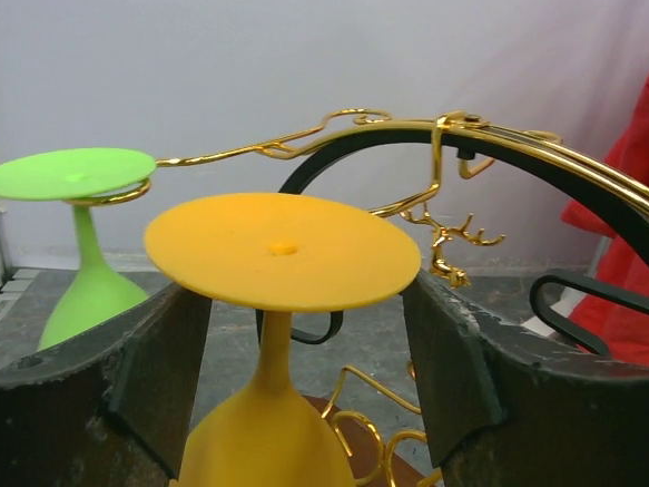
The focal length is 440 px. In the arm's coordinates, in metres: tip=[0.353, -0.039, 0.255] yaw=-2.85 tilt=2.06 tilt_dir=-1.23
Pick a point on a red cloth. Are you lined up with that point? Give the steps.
Red cloth: pixel (631, 333)
Spot straight below the gripper: (306, 274)
Error right in the image ≈ 0.341 m
Error up in the image ≈ 0.224 m, after correcting for the viewing angle (in raw pixels, the point is below the landing spot)
Image right, in the arm's axes = (cos(yaw), sin(yaw)) = (cos(-2.85), sin(-2.85)) = (-0.958, -0.287)
Image up, in the arm's axes = (-sin(yaw), cos(yaw)) = (0.287, -0.958)
Move = error right × image right + error up × image up = 0.341 × (-0.958, -0.287) + 0.224 × (0.287, -0.958) = (-0.262, -0.312) m
Goal = tip + move = (0.353, -0.039) + (-0.262, -0.312) = (0.091, -0.351) m
Distance to move = √((-0.262)² + (-0.312)²) = 0.407 m
Lined up (within 0.02 m)? 0.407 ≥ 0.02, so no
